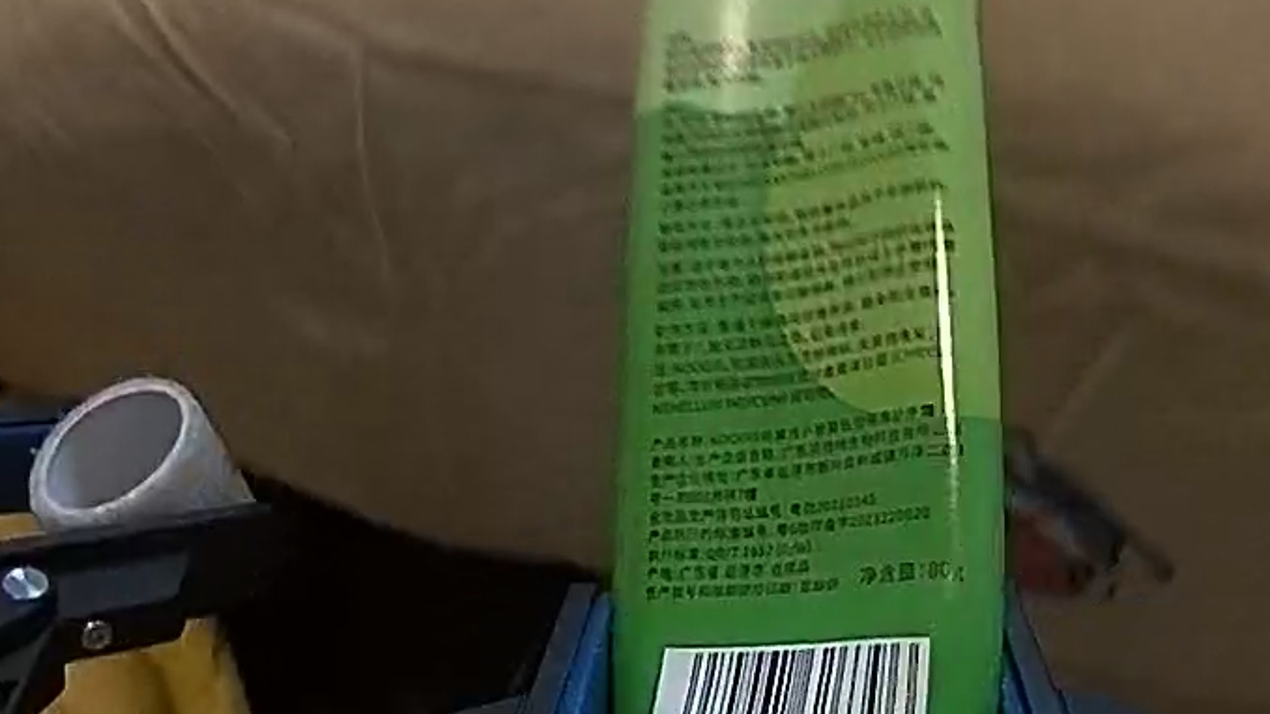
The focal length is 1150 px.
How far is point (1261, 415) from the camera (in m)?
0.160
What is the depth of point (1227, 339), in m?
0.153
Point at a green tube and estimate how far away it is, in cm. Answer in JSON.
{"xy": [805, 513], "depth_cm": 10.4}
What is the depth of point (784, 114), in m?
0.121
